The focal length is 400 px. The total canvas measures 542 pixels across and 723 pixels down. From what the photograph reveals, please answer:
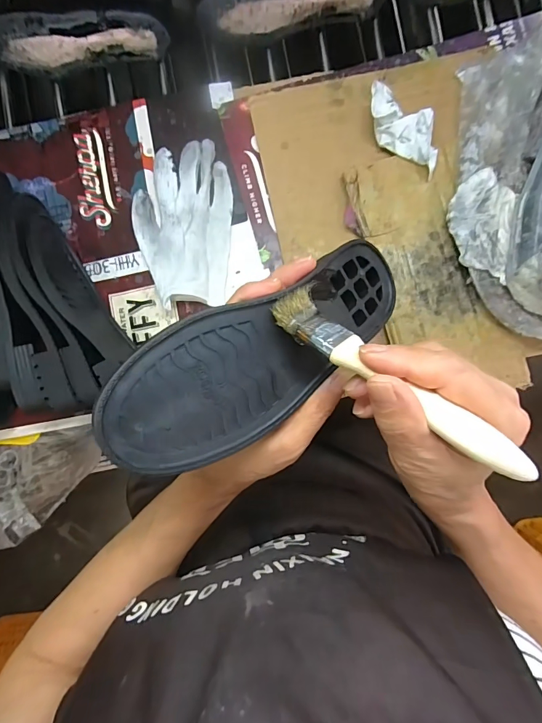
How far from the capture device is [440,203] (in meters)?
0.40

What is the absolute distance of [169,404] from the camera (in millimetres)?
209

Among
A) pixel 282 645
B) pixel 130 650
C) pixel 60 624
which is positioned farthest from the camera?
pixel 60 624

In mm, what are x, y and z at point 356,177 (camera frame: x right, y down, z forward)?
(85, -183, 395)

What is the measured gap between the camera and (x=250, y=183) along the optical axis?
1.353ft

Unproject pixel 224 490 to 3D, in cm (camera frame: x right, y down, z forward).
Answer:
(-3.2, 8.9, 27.3)

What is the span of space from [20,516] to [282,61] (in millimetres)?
1109

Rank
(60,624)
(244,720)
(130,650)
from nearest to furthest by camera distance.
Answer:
1. (244,720)
2. (130,650)
3. (60,624)

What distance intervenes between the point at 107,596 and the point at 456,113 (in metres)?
0.53

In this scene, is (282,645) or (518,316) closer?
(282,645)

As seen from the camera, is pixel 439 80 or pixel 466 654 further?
pixel 439 80

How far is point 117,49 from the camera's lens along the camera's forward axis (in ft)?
1.48

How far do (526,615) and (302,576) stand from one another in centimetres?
17.3

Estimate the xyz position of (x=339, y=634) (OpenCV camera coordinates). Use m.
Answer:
(0.032, 0.128, 0.186)

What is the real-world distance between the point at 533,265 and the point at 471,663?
311 millimetres

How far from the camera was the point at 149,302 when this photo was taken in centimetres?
42.2

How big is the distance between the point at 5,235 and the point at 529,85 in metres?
0.51

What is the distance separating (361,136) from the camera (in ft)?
1.35

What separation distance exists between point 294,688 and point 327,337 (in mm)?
156

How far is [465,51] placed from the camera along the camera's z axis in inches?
16.48

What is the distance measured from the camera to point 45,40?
42.6cm

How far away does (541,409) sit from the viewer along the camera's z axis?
1216 mm

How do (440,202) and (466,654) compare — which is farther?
(440,202)
